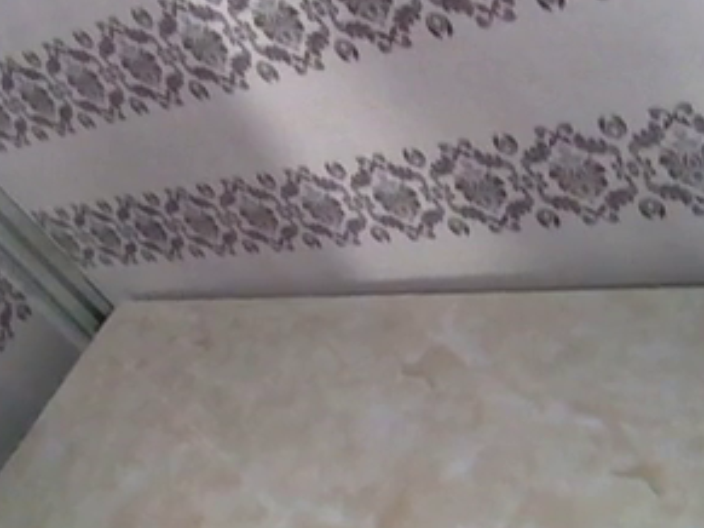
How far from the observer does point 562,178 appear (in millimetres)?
505

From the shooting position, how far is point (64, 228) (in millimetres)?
791

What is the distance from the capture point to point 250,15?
51.1cm

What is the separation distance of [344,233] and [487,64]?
0.191 meters

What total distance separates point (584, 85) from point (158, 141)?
0.304 metres

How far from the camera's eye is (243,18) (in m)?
0.514

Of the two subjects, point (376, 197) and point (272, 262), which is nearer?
point (376, 197)

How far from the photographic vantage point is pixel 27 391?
83.1 centimetres

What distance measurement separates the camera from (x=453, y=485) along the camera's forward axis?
0.493 m

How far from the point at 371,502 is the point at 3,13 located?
0.383 m

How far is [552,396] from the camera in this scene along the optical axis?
500 millimetres

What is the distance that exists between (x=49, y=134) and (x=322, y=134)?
24.3 cm

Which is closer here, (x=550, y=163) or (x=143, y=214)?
(x=550, y=163)

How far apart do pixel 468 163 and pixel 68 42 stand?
26.7 cm

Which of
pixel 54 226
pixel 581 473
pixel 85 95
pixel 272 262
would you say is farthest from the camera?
pixel 54 226

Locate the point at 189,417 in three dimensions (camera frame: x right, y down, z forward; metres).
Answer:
(-0.112, 0.105, 0.655)

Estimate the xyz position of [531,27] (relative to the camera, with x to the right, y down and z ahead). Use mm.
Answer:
(82, -109, 440)

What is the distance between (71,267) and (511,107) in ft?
1.604

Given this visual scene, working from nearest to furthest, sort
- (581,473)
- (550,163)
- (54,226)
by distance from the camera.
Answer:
(581,473) < (550,163) < (54,226)

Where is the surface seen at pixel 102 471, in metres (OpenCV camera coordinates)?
(-0.176, 0.145, 0.667)

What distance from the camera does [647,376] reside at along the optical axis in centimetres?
47.7

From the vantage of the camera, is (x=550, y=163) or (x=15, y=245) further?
(x=15, y=245)

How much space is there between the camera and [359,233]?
620mm
